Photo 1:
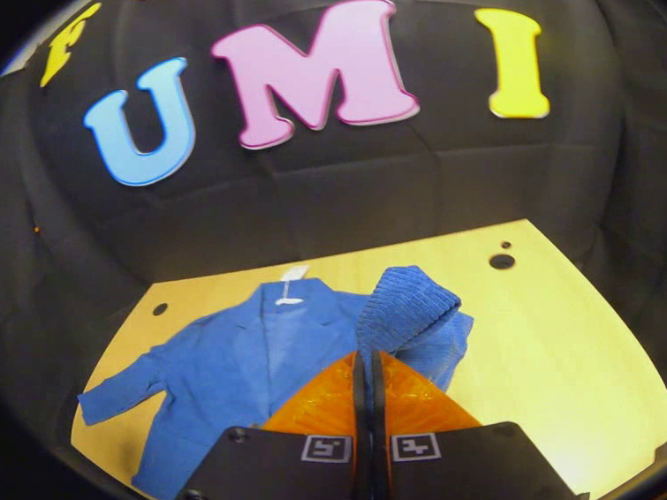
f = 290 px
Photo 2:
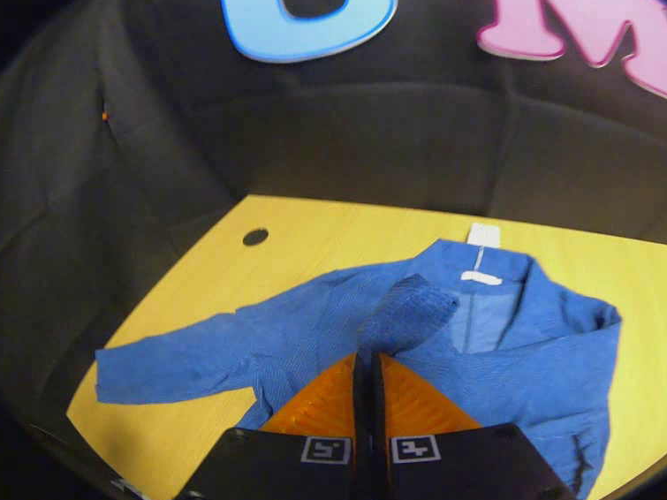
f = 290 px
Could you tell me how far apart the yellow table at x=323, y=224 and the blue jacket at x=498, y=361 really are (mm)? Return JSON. {"estimate_mm": 410}
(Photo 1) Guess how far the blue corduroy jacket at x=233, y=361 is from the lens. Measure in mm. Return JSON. {"estimate_mm": 437}
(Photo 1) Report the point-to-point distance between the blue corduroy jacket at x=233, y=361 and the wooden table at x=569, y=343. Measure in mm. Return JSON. {"estimate_mm": 536}
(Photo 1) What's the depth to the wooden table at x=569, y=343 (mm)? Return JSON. {"estimate_mm": 278}
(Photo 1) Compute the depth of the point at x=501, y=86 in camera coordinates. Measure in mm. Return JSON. {"estimate_mm": 412}
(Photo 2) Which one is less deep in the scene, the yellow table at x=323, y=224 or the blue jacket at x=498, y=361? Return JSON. {"estimate": "blue jacket"}
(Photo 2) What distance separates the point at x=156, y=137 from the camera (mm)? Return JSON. {"estimate_mm": 511}
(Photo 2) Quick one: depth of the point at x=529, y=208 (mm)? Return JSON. {"estimate_mm": 410}
